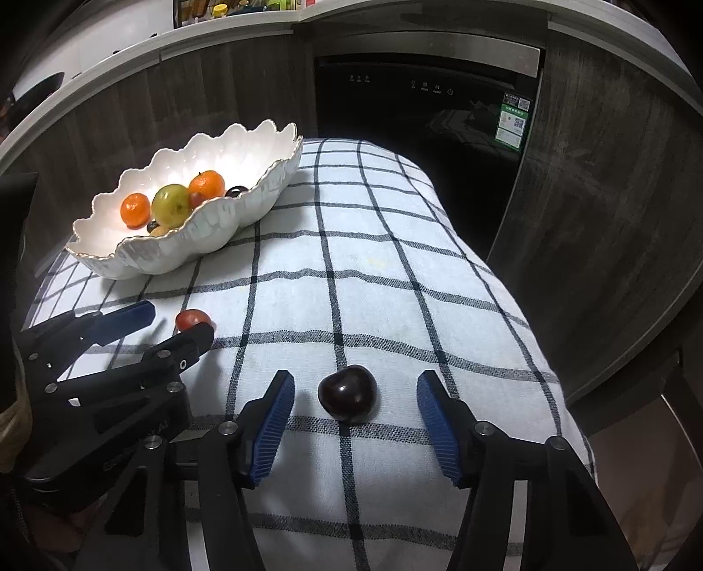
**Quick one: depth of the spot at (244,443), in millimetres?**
Approximately 71 mm.

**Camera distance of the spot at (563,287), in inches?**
About 13.6 in.

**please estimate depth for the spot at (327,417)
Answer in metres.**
I'd say 0.129 m.

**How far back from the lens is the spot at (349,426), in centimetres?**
The depth is 12.5 cm.

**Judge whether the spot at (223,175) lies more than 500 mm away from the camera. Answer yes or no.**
no

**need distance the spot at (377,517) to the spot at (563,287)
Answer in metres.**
Somewhere around 0.431 m.

